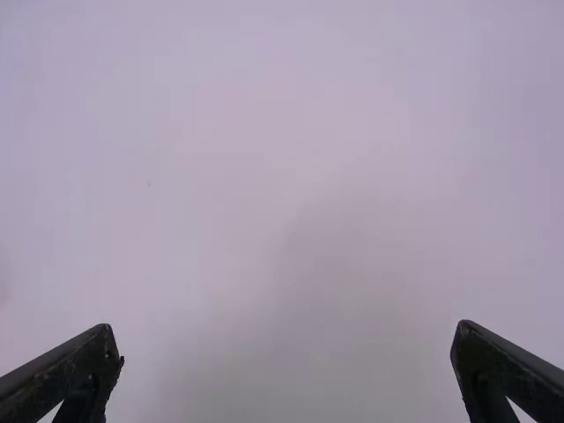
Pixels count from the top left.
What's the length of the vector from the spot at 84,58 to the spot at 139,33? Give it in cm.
About 3.7 centimeters.
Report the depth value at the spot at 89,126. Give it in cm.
About 19.2 centimeters.
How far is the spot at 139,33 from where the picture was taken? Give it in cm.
About 21.5 centimeters.
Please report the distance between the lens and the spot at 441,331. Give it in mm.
About 170 millimeters.
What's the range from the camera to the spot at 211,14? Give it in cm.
About 22.4 centimeters.
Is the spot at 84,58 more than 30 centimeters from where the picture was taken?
No.
